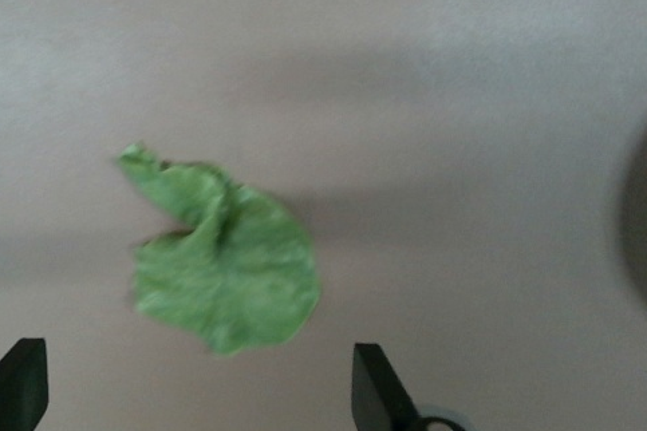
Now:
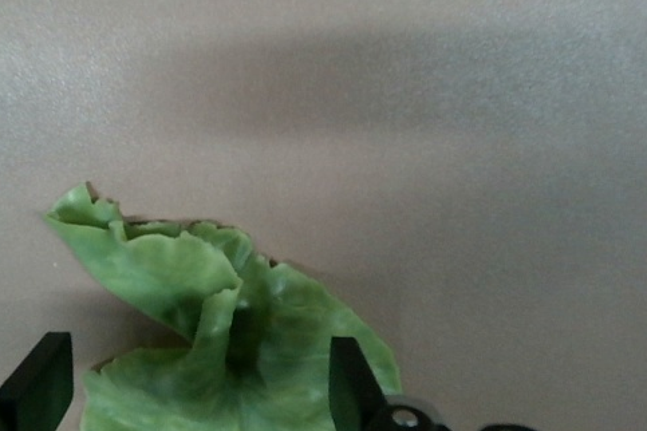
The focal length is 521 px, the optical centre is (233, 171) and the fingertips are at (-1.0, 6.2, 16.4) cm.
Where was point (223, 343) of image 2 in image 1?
[213, 229]
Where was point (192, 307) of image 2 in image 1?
[196, 209]
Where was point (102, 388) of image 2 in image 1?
[144, 258]
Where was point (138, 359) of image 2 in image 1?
[165, 239]
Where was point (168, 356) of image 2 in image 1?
[183, 237]
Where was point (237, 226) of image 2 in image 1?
[222, 165]
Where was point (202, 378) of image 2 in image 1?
[202, 249]
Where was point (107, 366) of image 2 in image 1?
[147, 245]
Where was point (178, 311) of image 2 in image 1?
[189, 211]
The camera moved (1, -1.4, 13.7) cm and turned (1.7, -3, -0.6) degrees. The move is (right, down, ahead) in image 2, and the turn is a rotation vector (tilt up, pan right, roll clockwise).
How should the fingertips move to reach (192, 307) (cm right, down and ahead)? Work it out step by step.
Match in image 1: (196, 209)
Lens distortion: small
With the camera's turn undone = (196, 209) rotated by (-1.7, 3, 0.6) degrees = (223, 224)
Parallax in y = 224 - 307 = -83 px
Pixels from centre = 224 - 171 = 53 px
Depth = (focal length * move down - pixels from centre * move ahead) / parallax = (521 * (-1.4) - 53 * 13.7) / (-83) = (-729.4 - 726.1) / (-83) = -1455.5 / (-83) = 17.5 cm
Right of the camera = (x - centre x) * depth / focal length = (192 - 233) * 17.5 / 521 = -1.4 cm
Down from the camera = (y - centre y) * depth / focal length = (307 - 171) * 17.5 / 521 = 4.6 cm
From the fingertips = (right, down, depth) - fingertips = (-1.4, 4.6, 17.5) - (-1.0, 6.2, 16.4) = (-0.4, -1.6, 1.1) cm
Is that point where the fingertips would close? maybe
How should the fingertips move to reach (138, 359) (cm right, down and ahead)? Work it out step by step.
Match in image 1: (165, 239)
Lens distortion: small
With the camera's turn undone = (165, 239) rotated by (-1.7, 3, 0.6) degrees = (192, 254)
Parallax in y = 254 - 359 = -105 px
Pixels from centre = 254 - 171 = 83 px
Depth = (focal length * move down - pixels from centre * move ahead) / parallax = (521 * (-1.4) - 83 * 13.7) / (-105) = (-729.4 - 1137.1) / (-105) = -1866.5 / (-105) = 17.8 cm
Right of the camera = (x - centre x) * depth / focal length = (138 - 233) * 17.8 / 521 = -3.2 cm
Down from the camera = (y - centre y) * depth / focal length = (359 - 171) * 17.8 / 521 = 6.4 cm
From the fingertips = (right, down, depth) - fingertips = (-3.2, 6.4, 17.8) - (-1.0, 6.2, 16.4) = (-2.2, 0.2, 1.4) cm
Is that point where the fingertips would close? maybe
